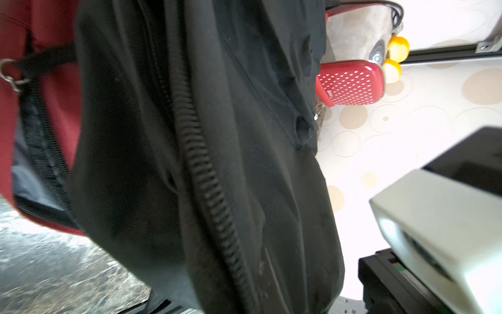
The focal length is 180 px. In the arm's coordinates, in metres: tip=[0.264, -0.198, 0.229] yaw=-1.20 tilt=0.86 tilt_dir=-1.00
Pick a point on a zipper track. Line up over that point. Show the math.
Zipper track: pixel (239, 269)
Where the gripper would land: (123, 160)
Offset right in the image ≈ -0.025 m, after correcting for the viewing angle (in raw pixels, the point is right of the landing spot)
Offset up in the image ≈ 0.026 m, after correcting for the viewing angle (in raw pixels, the point is below the landing spot)
Image right, in the arm's axes = (cos(yaw), sin(yaw)) = (cos(-1.20), sin(-1.20)) = (0.362, -0.932)
Image up, in the arm's axes = (-sin(yaw), cos(yaw)) = (0.932, 0.362)
Move = offset right × image right + offset up × image up = -0.025 × (0.362, -0.932) + 0.026 × (0.932, 0.362) = (0.015, 0.033) m
Goal = tip + move = (0.264, -0.198) + (0.015, 0.033) = (0.279, -0.165) m
Distance to move = √(0.015² + 0.033²) = 0.036 m
Lined up already (within 0.02 m)? 0.036 ≥ 0.02, so no
